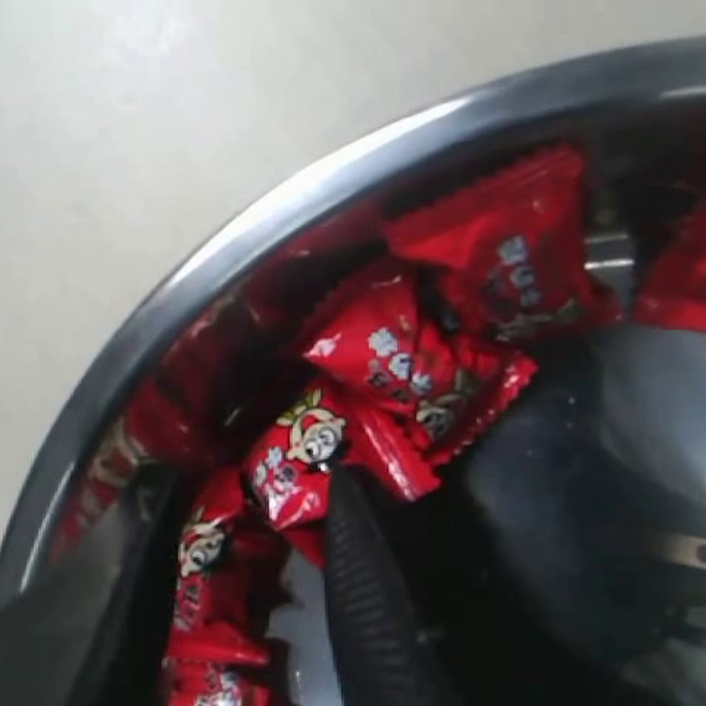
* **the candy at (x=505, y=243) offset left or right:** 4 centimetres to the right.
